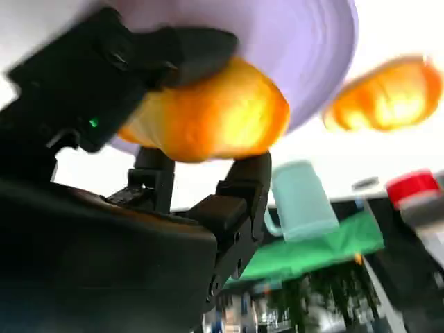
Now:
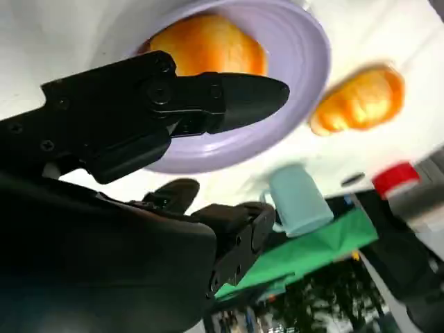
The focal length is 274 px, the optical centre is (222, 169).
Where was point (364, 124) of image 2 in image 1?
[388, 125]
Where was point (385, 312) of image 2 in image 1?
[379, 313]
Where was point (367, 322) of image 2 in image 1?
[360, 321]
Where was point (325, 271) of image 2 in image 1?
[325, 267]
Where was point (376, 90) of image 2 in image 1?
[408, 86]
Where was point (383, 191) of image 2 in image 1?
[397, 199]
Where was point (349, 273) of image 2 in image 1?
[348, 271]
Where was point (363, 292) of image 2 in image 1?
[360, 291]
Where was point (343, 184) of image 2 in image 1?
[354, 188]
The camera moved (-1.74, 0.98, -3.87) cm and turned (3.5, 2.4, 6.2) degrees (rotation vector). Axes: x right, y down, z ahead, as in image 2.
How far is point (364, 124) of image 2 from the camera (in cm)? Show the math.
Same point in image 1: (388, 125)
Lens distortion: small
With the camera's turn undone = (388, 125) rotated by (-3.5, -2.4, -6.2) degrees = (367, 126)
Shift in x = 367 − 364 = 3 px, too small to triangulate
Depth by eye ≈ 30.4 cm
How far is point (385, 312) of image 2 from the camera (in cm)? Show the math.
Same point in image 1: (379, 313)
Lens distortion: small
With the camera's turn undone = (379, 313) rotated by (-3.5, -2.4, -6.2) degrees = (384, 314)
Shift in y = 314 − 312 = 2 px, too small to triangulate
Depth by eye ≈ 395.9 cm
